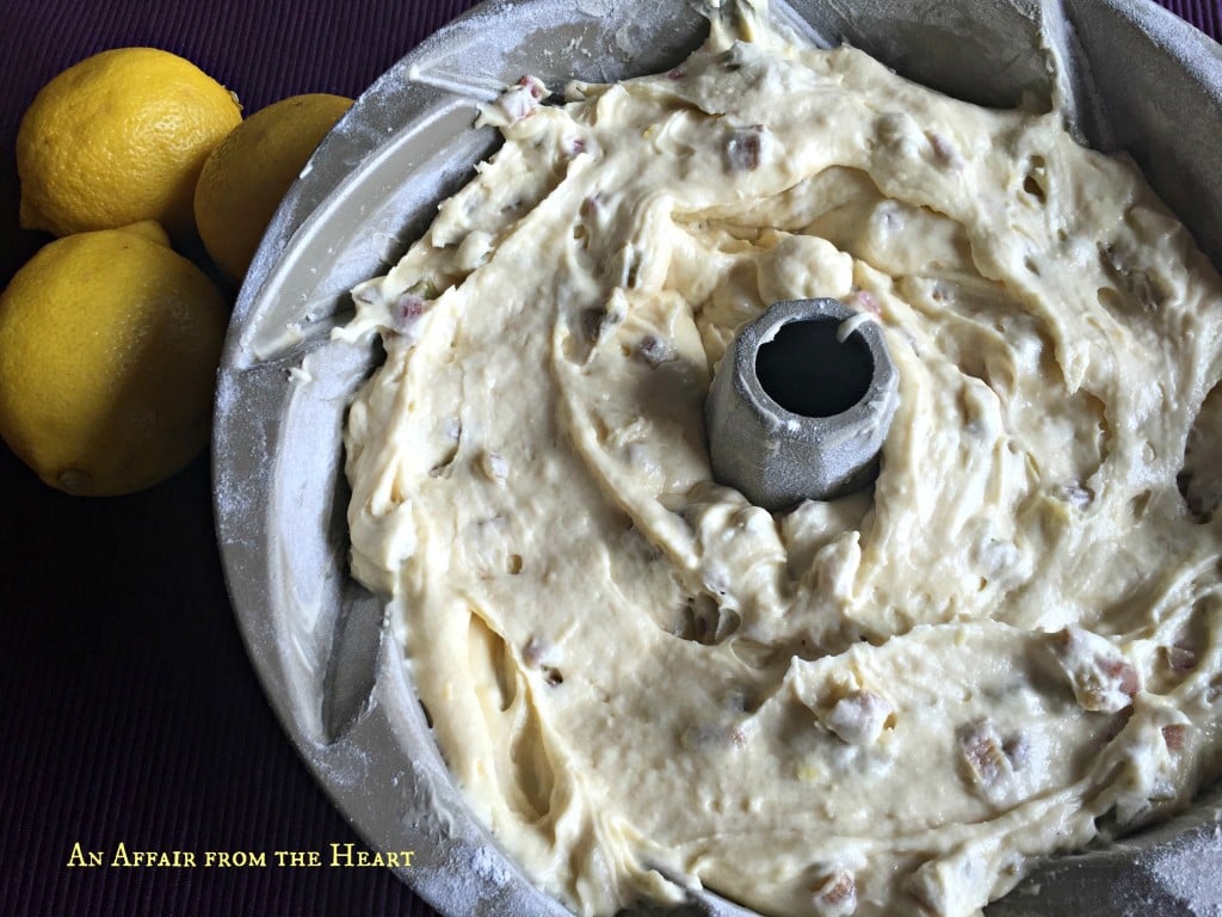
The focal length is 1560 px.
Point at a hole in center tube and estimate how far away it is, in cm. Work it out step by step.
Position in the image: (814, 368)
Edge pixels: (755, 362), (872, 374)
Size in pixels = sqrt((872 - 755)^2 + (374 - 362)^2) = 118 px
Real size: about 2.9 cm
Distance from the camera = focal length * real size / size in pixels = 1560 * 2.9 / 118 = 38.3 cm
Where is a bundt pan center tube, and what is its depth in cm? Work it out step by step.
Position in the image: (802, 404)
Edge pixels: (753, 502), (849, 308)
Size in pixels = sqrt((849 - 753)^2 + (502 - 308)^2) = 216 px
Real size: about 5.2 cm
Distance from the camera = focal length * real size / size in pixels = 1560 * 5.2 / 216 = 37.6 cm
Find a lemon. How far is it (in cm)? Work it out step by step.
Position in the image: (119, 141)
Edge pixels: (22, 197), (222, 87)
Size in pixels = sqrt((222 - 22)^2 + (197 - 87)^2) = 228 px
Real size: about 6.7 cm
Distance from the camera = focal length * real size / size in pixels = 1560 * 6.7 / 228 = 45.8 cm
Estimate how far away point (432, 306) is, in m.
0.393
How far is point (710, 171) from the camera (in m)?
0.403
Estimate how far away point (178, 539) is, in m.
0.476
